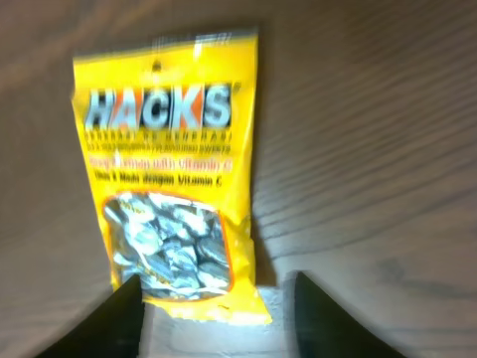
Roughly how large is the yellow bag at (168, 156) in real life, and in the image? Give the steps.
Physical size ≈ 16.6 cm
Edge pixels: (163, 40), (177, 316)
Size in pixels = √((177 - 163)² + (316 - 40)²) = 276 px
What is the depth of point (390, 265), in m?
0.18
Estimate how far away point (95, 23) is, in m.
0.18
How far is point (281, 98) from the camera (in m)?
0.17
